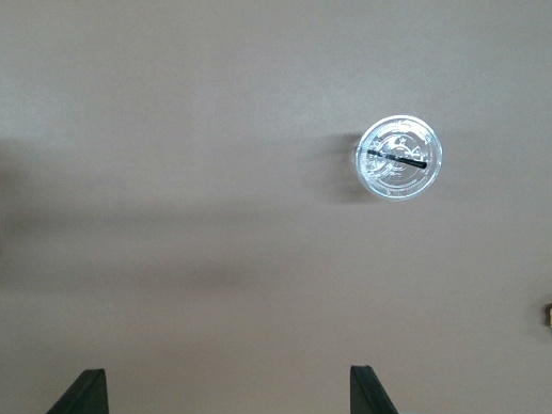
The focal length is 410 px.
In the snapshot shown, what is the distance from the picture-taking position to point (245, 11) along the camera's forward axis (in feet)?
1.953

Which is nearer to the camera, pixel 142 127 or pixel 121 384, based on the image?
pixel 142 127

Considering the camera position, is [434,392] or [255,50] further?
[434,392]

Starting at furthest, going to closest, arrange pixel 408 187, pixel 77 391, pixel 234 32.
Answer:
pixel 234 32 > pixel 408 187 > pixel 77 391

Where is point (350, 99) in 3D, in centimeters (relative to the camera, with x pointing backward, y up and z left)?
(-61.1, 15.5, -10.8)

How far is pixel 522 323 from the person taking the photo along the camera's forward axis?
654 millimetres

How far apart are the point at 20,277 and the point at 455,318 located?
0.709m

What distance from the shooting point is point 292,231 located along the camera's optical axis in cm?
64.0

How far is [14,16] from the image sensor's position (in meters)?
0.601

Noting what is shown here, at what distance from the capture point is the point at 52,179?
63.4 centimetres

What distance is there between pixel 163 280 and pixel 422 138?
437mm

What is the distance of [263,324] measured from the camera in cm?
66.3

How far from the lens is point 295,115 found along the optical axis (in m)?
0.615

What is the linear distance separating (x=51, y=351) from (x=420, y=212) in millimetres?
649

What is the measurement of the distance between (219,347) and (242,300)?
0.302 feet

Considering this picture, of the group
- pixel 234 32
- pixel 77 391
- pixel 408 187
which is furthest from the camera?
pixel 234 32

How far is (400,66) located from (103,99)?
1.444 ft

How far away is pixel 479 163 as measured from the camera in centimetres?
62.1

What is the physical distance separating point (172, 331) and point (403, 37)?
22.41 inches

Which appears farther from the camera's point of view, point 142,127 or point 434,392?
point 434,392

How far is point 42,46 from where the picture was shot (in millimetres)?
606

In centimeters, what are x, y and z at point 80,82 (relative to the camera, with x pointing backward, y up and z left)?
(-61.3, 18.7, 29.4)

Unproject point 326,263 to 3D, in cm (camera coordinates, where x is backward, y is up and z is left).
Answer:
(-64.6, -8.8, -7.7)
